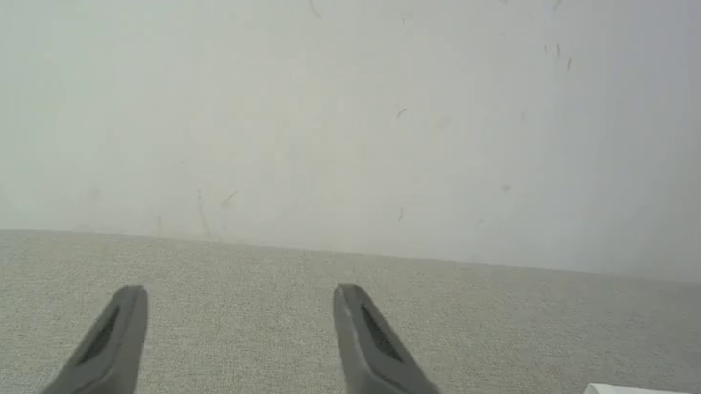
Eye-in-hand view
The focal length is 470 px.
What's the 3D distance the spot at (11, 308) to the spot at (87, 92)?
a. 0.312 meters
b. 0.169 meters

a. 0.312 meters

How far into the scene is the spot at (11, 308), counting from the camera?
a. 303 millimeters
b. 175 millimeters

a. 303 millimeters

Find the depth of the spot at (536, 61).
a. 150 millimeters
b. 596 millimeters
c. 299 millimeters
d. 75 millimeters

b. 596 millimeters

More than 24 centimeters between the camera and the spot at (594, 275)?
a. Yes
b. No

a. Yes

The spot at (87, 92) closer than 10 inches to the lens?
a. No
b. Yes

a. No

